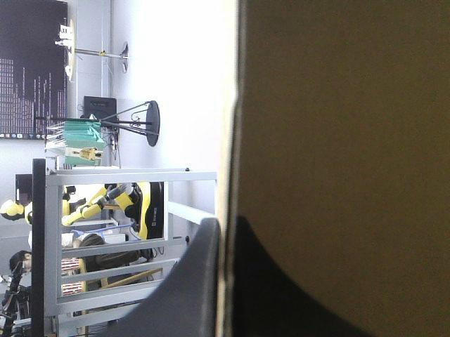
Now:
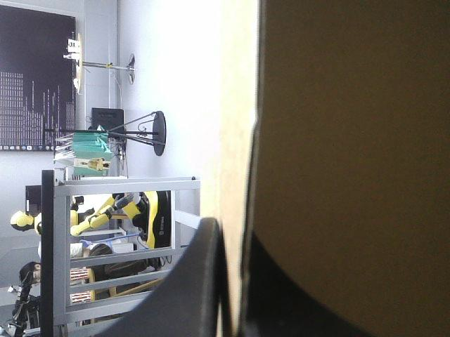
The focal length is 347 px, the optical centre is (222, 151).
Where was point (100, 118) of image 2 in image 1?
[93, 107]
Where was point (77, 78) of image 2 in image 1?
[69, 66]
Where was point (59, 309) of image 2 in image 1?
[50, 300]
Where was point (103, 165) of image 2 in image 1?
[95, 154]
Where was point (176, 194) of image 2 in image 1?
[169, 186]
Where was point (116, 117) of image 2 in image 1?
[109, 106]
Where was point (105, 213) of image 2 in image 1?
[97, 204]
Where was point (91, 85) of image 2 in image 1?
[83, 73]
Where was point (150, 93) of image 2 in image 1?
[144, 83]
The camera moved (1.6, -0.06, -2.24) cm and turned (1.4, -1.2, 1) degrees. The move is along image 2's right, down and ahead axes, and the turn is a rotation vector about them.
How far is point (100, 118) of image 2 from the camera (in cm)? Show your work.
Same point in image 1: (93, 107)
Lens distortion: small
With the camera's turn undone = (93, 107) rotated by (-1.4, 1.2, -1) degrees = (101, 118)
Parallax in x = 101 − 100 = 1 px, too small to triangulate
Estimated depth ≈ 440.5 cm
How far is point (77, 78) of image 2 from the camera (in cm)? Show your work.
Same point in image 1: (69, 66)
Lens distortion: small
With the camera's turn undone = (69, 66) rotated by (-1.4, 1.2, -1) degrees = (77, 78)
Parallax in x = 77 − 77 = 0 px, too small to triangulate
Estimated depth ≈ 435.5 cm
